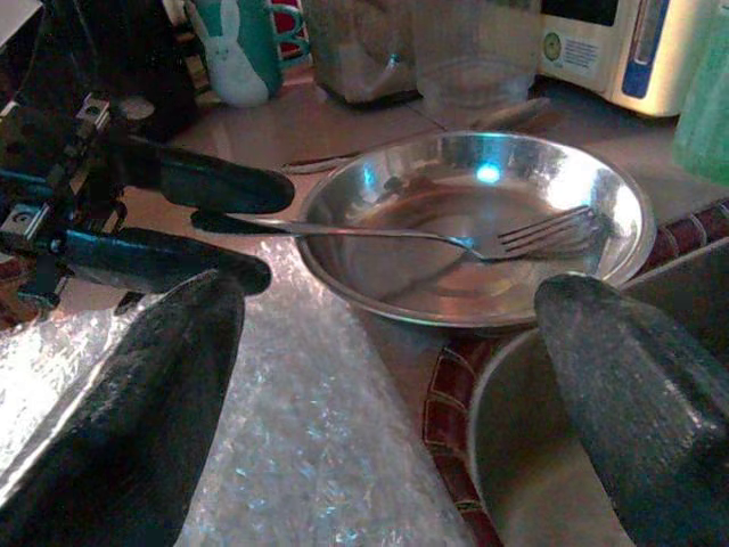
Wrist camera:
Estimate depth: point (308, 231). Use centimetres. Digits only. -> 22.5
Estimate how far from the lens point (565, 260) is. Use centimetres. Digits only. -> 22.4
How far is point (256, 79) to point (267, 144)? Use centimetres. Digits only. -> 9.5
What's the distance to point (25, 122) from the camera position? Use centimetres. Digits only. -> 16.8
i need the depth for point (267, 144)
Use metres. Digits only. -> 0.398
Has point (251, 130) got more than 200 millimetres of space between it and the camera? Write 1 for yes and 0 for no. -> 1
